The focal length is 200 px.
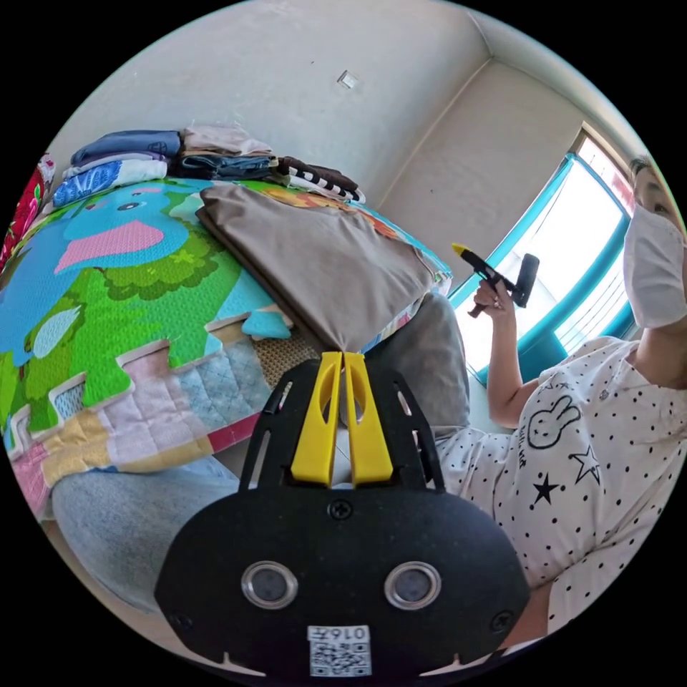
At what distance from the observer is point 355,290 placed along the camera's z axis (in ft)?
0.965

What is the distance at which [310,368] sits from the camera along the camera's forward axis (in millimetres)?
105

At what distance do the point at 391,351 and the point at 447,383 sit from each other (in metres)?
0.167

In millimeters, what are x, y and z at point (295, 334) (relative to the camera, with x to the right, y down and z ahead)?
(-61, -20, 234)

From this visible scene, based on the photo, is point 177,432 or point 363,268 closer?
point 177,432

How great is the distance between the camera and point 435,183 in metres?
1.325

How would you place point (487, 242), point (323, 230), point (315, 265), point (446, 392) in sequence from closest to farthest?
point (315, 265) → point (323, 230) → point (446, 392) → point (487, 242)

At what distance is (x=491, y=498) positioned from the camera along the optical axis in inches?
7.99

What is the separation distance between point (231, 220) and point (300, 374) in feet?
0.898

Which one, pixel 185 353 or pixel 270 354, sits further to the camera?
pixel 270 354

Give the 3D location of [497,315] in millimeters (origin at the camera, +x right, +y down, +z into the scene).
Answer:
(337, -80, 373)

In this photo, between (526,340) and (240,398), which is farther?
(526,340)

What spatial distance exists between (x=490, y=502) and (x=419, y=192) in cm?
213.2

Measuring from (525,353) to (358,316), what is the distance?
7.490ft

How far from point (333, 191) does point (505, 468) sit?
107.2cm

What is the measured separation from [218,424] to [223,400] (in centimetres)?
3.2

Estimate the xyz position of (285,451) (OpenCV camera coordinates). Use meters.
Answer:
(-0.022, 0.036, 0.066)

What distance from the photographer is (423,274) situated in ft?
1.488

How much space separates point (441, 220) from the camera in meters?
1.462

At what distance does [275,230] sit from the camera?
0.881ft

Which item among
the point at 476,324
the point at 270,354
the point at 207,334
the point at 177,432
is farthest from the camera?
the point at 476,324

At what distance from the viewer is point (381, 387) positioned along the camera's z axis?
0.093m

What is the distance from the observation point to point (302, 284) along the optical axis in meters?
0.240
